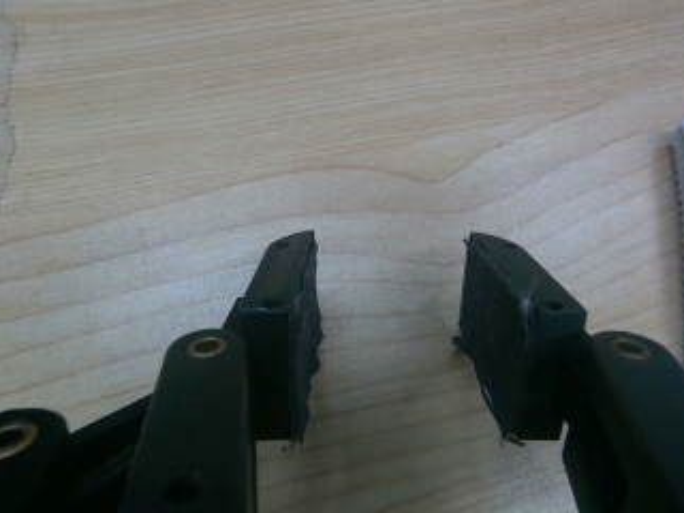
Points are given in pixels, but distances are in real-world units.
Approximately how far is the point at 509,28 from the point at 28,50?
0.517 ft

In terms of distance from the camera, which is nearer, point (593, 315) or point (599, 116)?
point (593, 315)

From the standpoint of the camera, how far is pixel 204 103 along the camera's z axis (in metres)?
0.141

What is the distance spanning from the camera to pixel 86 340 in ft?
0.371

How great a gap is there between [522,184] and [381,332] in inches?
2.30

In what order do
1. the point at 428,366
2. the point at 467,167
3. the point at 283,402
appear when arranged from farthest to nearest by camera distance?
the point at 467,167 → the point at 428,366 → the point at 283,402

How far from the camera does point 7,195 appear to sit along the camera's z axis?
0.424 ft

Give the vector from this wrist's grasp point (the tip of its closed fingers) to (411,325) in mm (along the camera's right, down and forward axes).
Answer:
(6, 10, 1)

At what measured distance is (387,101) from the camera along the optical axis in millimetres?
141

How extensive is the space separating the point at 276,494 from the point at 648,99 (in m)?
0.153

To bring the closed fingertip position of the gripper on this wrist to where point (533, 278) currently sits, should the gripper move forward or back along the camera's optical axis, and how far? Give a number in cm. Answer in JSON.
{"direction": "back", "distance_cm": 3.6}

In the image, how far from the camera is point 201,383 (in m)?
0.062

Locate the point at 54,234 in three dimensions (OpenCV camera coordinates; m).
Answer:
(-0.077, -0.006, 0.125)

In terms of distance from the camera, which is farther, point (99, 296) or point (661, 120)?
point (661, 120)

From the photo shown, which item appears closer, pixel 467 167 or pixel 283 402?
pixel 283 402

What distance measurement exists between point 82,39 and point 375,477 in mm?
160

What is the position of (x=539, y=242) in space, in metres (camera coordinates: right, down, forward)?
(0.053, -0.004, 0.122)

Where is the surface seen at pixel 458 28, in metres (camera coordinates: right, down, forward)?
(0.039, -0.076, 0.153)

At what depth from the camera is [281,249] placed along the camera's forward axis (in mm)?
91

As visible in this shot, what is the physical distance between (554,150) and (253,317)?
0.347 ft

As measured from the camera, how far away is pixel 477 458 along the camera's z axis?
10.2 cm

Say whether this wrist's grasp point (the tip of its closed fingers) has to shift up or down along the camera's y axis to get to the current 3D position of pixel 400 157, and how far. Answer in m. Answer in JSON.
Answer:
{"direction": "up", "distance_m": 0.036}

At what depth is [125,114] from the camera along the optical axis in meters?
0.140

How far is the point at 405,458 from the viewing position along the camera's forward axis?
10.2 cm

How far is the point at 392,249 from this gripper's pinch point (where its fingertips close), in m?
0.013

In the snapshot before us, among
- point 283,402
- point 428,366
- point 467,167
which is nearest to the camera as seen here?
point 283,402

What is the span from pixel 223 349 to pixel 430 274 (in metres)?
0.065
